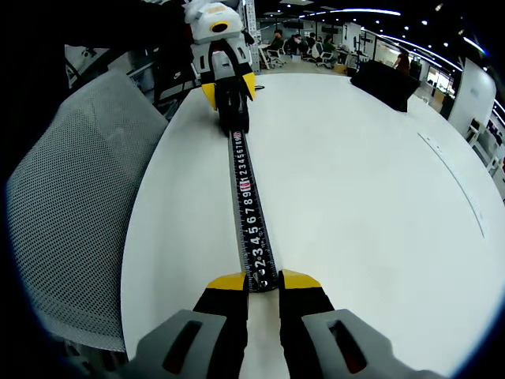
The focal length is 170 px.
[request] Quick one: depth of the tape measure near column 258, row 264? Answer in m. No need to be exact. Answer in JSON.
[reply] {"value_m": 0.12}
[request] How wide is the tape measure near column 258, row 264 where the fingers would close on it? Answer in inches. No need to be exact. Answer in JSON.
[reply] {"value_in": 1}
